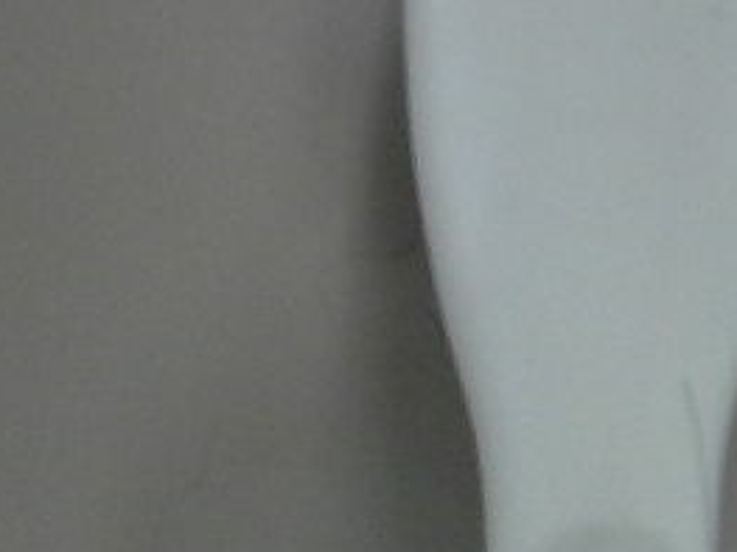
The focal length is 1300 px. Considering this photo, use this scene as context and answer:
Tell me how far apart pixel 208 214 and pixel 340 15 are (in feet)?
0.178

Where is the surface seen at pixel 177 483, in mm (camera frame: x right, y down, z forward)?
(-43, 48, 307)

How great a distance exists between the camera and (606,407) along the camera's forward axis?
0.148 meters

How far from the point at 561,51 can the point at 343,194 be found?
147 mm

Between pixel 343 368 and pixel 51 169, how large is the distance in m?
0.081

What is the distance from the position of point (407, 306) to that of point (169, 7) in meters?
0.087

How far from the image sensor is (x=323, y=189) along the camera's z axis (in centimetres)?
29.3

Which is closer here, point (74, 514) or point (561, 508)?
point (561, 508)

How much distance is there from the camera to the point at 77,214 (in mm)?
304

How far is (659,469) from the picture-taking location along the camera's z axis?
0.147 m

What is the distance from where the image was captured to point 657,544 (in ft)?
0.479

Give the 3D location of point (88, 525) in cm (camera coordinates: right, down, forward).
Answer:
(-6.5, 5.8, 31.2)

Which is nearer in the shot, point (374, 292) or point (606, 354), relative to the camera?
point (606, 354)

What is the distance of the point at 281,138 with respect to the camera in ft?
0.962

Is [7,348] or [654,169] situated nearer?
[654,169]

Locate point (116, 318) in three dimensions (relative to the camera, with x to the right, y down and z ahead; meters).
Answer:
(-0.058, 0.009, 0.305)

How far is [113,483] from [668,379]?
19.0 centimetres

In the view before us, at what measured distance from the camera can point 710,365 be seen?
149mm

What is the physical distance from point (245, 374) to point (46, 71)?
0.083 m

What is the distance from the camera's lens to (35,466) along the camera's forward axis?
1.027 feet

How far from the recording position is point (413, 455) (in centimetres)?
29.6
